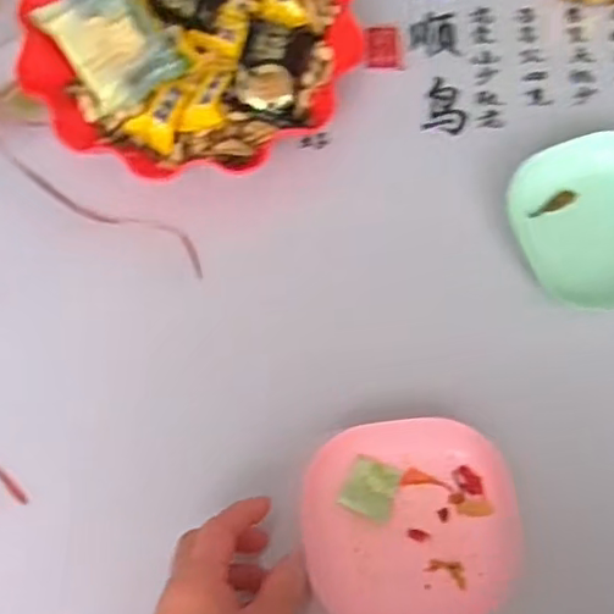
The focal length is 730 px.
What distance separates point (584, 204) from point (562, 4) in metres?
0.190

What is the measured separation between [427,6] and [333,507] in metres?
0.402

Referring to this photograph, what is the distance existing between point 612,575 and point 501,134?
0.328 metres

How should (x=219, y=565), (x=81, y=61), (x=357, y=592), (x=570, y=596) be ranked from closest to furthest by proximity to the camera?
(x=219, y=565), (x=357, y=592), (x=570, y=596), (x=81, y=61)

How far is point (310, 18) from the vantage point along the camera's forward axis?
57.2 centimetres

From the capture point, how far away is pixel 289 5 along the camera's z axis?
0.569m

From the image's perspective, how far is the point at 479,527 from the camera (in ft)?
1.428

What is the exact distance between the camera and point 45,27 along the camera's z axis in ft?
1.811

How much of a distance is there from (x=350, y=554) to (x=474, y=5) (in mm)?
438

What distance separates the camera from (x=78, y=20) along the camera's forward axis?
555 mm

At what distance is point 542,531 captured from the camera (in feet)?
1.650

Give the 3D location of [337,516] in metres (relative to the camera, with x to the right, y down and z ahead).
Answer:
(0.019, 0.130, 0.437)

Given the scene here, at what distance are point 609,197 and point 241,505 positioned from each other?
1.073 feet

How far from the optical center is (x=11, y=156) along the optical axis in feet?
1.834

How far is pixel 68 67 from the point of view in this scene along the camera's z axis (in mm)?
554

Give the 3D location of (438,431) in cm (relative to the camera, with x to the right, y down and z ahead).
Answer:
(8.6, 8.1, 45.9)

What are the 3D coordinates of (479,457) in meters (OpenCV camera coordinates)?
(0.110, 0.096, 0.448)

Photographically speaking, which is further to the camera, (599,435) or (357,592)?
(599,435)

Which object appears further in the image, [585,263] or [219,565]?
[585,263]

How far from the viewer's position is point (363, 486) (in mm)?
449

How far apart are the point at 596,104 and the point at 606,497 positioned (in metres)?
0.295

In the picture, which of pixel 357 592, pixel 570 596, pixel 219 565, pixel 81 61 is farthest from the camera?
pixel 81 61

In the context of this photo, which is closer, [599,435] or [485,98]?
[599,435]
